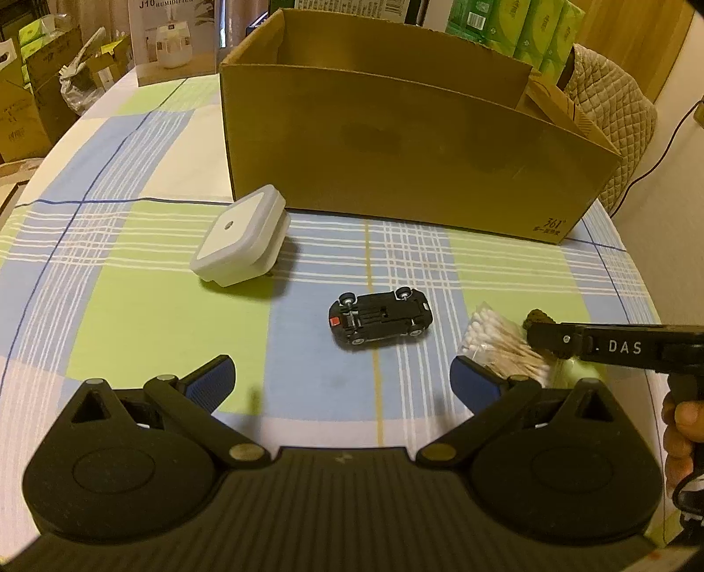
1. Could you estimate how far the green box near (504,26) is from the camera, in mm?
That's 335 mm.
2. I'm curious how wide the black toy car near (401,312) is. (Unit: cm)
It measures about 3.0 cm.
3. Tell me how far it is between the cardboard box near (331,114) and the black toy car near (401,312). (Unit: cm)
Estimated: 13.6 cm.
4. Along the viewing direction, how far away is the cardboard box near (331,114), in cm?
The depth is 19.4 cm.
